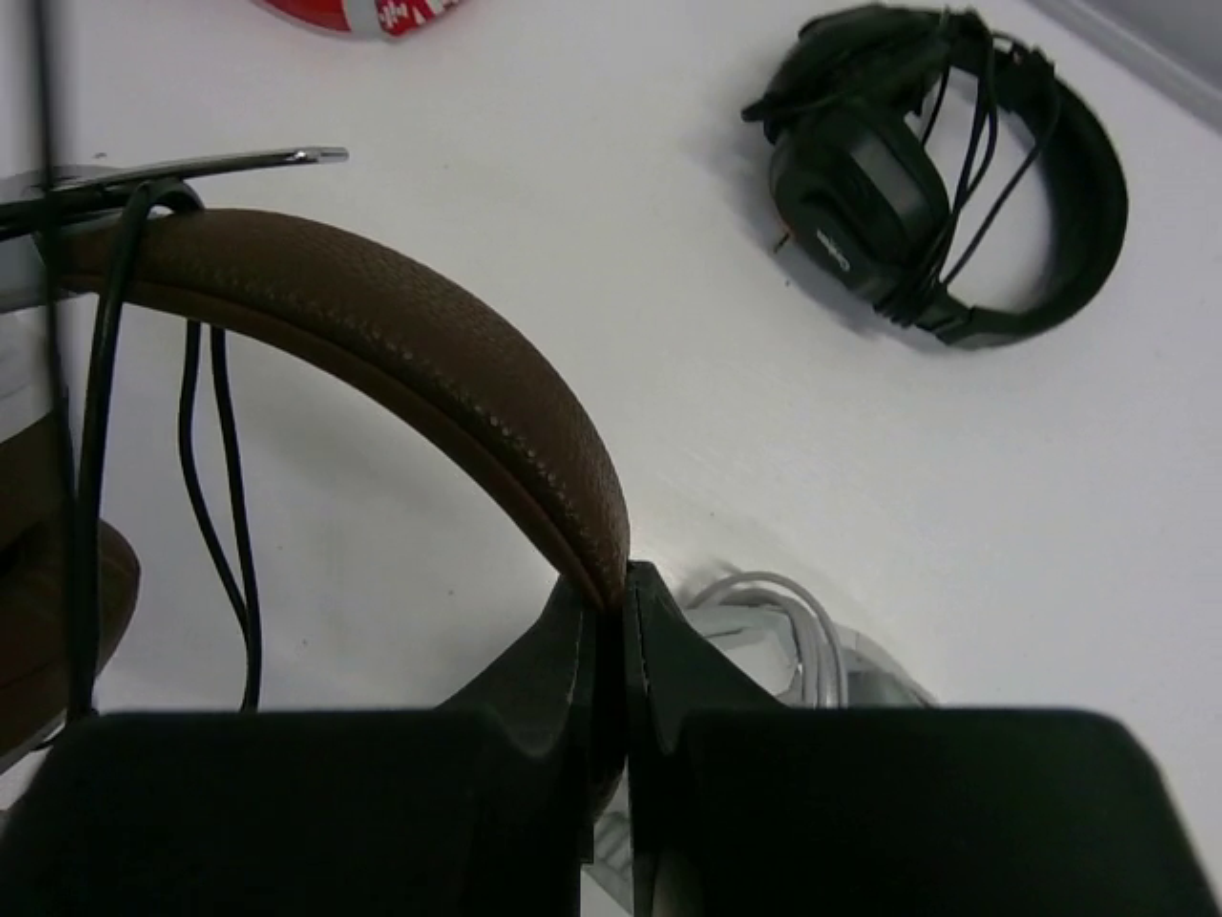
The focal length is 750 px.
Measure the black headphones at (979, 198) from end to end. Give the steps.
Actual size ≈ 18.8 cm
Edges: (794, 48), (1095, 293)
Size in the image = √((1095 − 794)² + (293 − 48)²) = 388 px
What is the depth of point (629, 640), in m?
0.10
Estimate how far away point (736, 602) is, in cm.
32.1
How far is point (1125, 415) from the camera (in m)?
0.40
